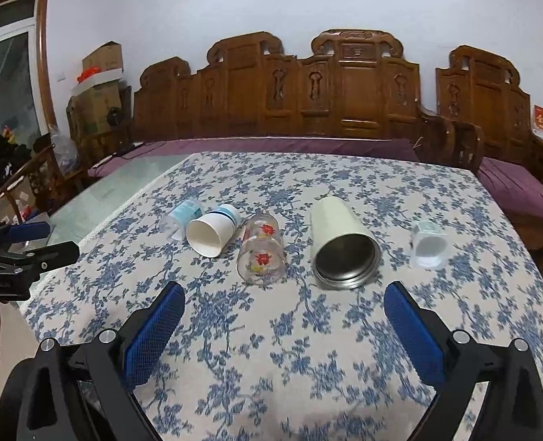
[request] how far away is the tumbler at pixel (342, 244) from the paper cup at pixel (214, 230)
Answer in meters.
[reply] ~0.192 meters.
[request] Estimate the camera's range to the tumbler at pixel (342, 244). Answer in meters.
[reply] ~0.340 meters.
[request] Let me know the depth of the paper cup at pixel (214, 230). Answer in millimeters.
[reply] ~371 millimeters.
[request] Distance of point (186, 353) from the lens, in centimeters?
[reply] ~25.6 centimeters.
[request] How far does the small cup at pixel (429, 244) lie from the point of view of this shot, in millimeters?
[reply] ~304 millimeters.
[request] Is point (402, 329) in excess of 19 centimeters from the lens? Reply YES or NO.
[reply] NO.
